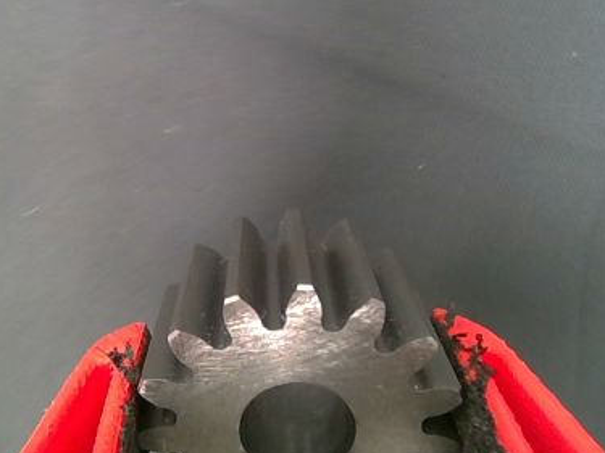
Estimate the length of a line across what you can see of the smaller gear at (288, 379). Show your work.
Real size: about 3.9 cm
Edges: (144, 375), (457, 385)
Size in pixels = sqrt((457 - 144)^2 + (385 - 375)^2) = 313 px
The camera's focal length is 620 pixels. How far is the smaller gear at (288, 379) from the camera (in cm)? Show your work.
Distance = focal length * real size / size in pixels = 620 * 3.9 / 313 = 7.7 cm
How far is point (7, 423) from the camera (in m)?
0.181
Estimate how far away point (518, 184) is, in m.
0.172
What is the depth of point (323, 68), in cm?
16.0
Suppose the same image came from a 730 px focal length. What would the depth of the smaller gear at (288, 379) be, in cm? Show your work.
Distance = focal length * real size / size in pixels = 730 * 3.9 / 313 = 9.1 cm
